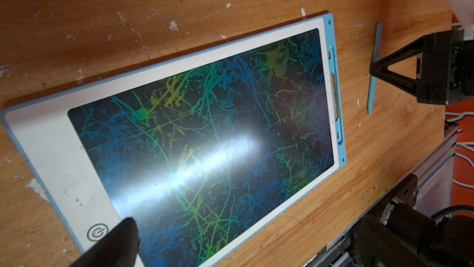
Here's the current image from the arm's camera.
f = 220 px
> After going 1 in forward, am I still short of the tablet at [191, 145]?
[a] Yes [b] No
[a]
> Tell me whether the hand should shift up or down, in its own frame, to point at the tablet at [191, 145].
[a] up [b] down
[b]
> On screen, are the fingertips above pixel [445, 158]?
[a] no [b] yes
[a]
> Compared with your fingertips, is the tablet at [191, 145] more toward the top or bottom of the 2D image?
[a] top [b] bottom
[a]
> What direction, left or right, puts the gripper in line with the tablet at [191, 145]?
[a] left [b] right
[a]
